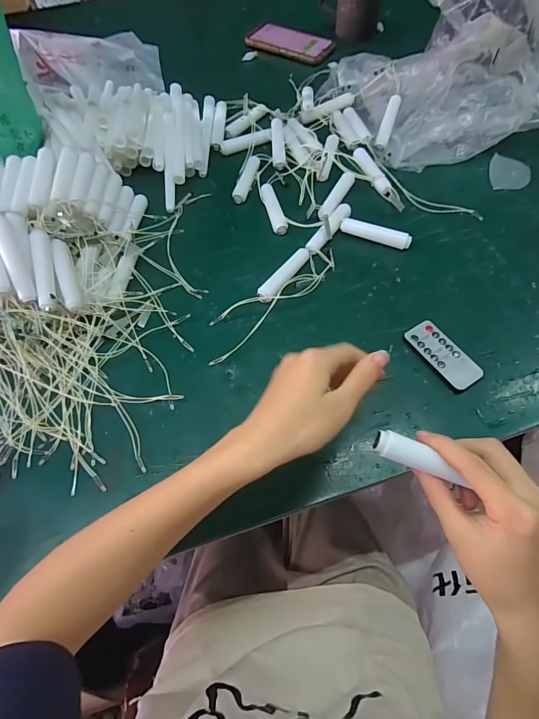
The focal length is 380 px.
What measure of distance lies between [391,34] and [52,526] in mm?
1048

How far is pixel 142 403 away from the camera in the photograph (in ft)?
1.306

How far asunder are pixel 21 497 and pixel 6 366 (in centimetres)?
14.0

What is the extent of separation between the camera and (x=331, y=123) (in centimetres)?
60.6

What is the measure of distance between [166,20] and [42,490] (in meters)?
1.017

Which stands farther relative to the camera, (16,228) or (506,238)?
(506,238)

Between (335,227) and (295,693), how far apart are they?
0.528 metres

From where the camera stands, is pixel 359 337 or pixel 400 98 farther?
pixel 400 98

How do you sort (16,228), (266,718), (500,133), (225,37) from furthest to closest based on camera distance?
(225,37), (500,133), (16,228), (266,718)

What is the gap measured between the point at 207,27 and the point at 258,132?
0.456 m

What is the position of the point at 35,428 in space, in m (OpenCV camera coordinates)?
(-0.238, 0.070, 0.385)

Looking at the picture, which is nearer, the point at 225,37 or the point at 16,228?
the point at 16,228

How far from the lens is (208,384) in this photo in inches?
16.01

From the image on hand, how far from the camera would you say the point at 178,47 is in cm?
80.9

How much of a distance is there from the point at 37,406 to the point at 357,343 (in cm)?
35.0

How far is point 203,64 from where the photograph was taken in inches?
30.78

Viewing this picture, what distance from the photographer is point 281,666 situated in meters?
0.413

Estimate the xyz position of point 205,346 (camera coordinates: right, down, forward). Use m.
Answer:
(-0.073, -0.014, 0.431)

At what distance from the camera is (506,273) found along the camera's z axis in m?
0.468

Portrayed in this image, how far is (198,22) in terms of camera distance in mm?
841

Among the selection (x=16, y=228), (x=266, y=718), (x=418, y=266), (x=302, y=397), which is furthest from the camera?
(x=418, y=266)

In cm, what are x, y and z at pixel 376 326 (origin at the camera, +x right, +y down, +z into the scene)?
(12.4, -3.7, 43.6)

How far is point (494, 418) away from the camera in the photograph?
0.383 m
